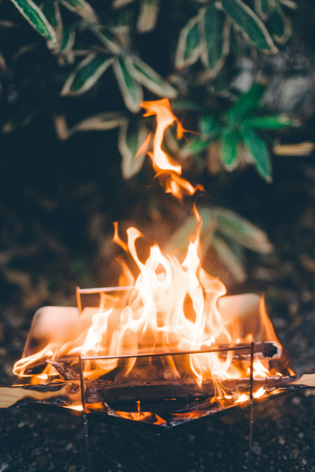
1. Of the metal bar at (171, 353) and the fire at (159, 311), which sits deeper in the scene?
The fire.
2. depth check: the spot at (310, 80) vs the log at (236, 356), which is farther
The spot at (310, 80).
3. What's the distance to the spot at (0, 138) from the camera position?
85.4cm.
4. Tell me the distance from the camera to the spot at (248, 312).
60.3cm.
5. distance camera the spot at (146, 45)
76.8cm.
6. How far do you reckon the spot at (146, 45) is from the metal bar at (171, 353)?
57.1cm.
